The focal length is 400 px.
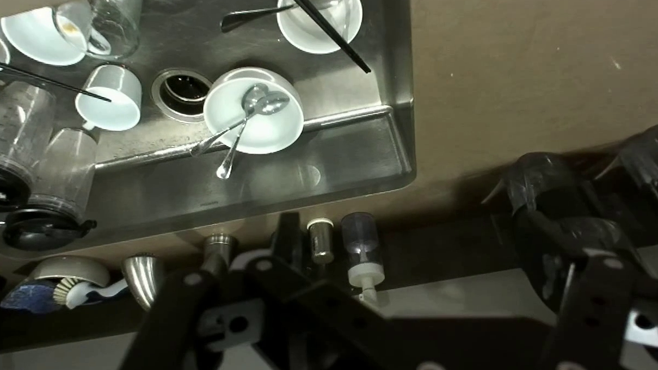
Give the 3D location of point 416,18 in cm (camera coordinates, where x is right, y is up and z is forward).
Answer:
(9.1, 17.3, 41.5)

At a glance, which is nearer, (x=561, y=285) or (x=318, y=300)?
(x=318, y=300)

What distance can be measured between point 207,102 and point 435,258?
0.477m

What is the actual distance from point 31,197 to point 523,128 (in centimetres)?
73.3

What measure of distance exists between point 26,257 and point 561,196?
88.7 cm

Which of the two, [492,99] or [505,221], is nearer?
[492,99]

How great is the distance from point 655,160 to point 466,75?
32.5cm

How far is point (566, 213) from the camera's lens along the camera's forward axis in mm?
540

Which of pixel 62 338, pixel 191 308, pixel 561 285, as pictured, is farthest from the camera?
pixel 62 338

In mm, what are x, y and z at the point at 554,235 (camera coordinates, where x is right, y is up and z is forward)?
(76, -17, 133)

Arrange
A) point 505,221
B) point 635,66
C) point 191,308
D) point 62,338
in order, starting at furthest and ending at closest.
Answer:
point 62,338 > point 505,221 > point 635,66 > point 191,308

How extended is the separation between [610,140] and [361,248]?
418 millimetres

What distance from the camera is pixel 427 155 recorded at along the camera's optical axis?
0.597m

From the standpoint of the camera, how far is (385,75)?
67.9 cm

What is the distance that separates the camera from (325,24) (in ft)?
1.720

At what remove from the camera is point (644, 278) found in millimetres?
114

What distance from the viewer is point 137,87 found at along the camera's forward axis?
657 mm

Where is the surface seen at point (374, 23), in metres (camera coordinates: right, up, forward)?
(0.067, 0.239, 0.592)

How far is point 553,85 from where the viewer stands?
1.658 feet

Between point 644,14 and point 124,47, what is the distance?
0.660 metres

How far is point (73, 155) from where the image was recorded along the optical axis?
72.0cm

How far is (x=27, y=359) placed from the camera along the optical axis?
0.779 metres

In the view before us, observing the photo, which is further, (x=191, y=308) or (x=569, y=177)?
(x=569, y=177)
